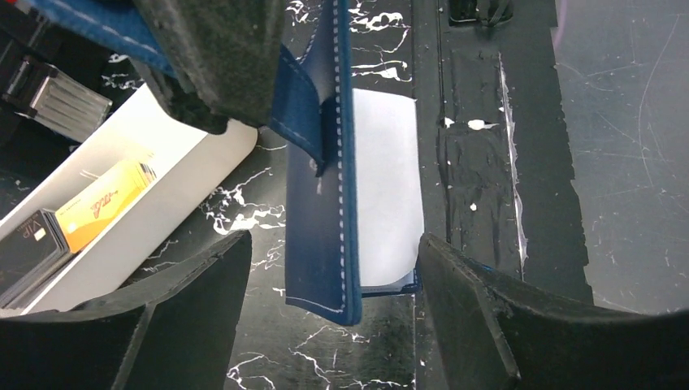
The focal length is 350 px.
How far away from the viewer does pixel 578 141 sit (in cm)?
34.5

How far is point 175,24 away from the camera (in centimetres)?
5.0

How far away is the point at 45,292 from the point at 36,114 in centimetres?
20.5

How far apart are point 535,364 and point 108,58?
0.602 metres

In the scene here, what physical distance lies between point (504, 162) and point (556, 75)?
0.116 m

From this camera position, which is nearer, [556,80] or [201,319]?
[201,319]

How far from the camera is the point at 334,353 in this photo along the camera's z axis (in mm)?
327

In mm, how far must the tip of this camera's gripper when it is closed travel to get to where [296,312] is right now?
219

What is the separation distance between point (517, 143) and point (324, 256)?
0.322m

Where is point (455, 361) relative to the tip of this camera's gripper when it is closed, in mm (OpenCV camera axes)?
(37, 31, -45)

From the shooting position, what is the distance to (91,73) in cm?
46.2

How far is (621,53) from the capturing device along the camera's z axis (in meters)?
0.364

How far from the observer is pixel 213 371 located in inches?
4.20

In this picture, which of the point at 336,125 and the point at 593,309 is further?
the point at 336,125

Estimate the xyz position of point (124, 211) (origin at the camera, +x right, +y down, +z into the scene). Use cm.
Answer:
(-19.4, 1.2, 31.7)

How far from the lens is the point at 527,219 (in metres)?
0.332

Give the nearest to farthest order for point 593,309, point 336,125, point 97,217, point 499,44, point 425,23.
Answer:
point 593,309 → point 336,125 → point 97,217 → point 499,44 → point 425,23

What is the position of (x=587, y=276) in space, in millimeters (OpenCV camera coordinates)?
(222, 69, 308)

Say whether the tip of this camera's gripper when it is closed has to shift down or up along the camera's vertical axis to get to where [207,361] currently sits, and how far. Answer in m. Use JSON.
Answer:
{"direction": "down", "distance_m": 0.030}

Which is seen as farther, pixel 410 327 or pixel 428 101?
pixel 428 101

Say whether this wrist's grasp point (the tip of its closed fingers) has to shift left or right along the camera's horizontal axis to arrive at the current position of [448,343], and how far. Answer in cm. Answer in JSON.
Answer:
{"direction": "right", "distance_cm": 3.7}

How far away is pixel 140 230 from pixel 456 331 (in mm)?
336

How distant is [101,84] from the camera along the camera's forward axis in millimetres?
479

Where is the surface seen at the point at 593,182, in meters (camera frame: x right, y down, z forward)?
(0.243, -0.015, 0.331)

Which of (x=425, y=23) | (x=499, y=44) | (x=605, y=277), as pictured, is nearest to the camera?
(x=605, y=277)

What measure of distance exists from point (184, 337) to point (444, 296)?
0.255 ft

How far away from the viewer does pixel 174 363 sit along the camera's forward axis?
0.082 metres
